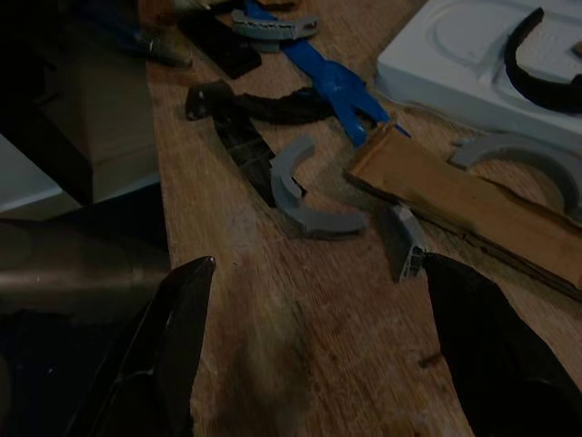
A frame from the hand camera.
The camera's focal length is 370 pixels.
Which one's further back, the point at x=379, y=64 or the point at x=386, y=274? -> the point at x=379, y=64
More than 100 mm between the camera and the point at x=492, y=47? Reply YES or NO. -> YES
What depth would a depth sensor at the camera report for the point at x=298, y=373? -> 148 mm
